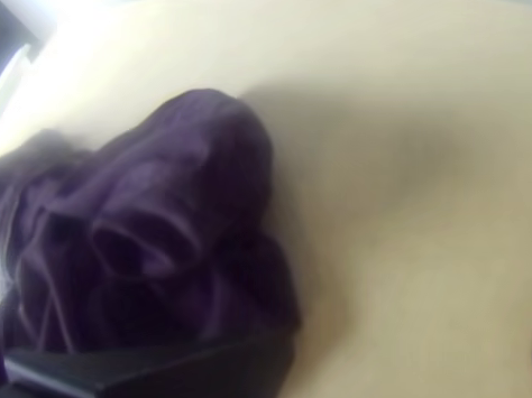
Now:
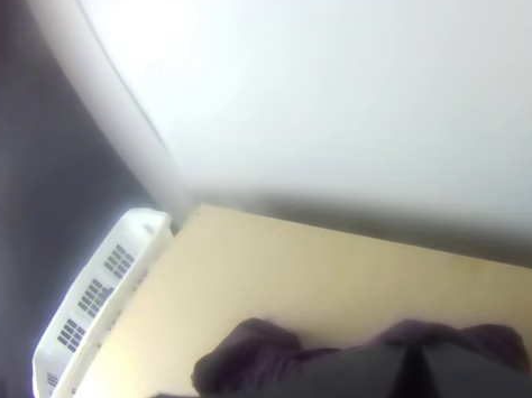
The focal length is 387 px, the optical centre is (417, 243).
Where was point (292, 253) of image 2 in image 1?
[119, 33]
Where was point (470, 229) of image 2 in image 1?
out of view
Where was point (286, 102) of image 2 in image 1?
out of view
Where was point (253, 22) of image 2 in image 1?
out of view
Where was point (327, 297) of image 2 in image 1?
[136, 69]
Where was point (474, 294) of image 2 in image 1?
[330, 22]
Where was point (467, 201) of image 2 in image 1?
out of view
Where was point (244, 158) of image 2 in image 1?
out of view
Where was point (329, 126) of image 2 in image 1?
out of view
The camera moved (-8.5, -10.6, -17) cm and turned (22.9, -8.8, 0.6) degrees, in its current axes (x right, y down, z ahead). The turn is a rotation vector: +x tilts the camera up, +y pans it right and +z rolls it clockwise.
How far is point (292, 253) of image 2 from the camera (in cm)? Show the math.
Same point in image 1: (119, 33)
Lens distortion: too large to triangulate
Estimated depth ≈ 55.3 cm
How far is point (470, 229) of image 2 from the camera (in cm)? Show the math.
Same point in image 1: out of view, so can't triangulate
Estimated depth ≈ 60.9 cm
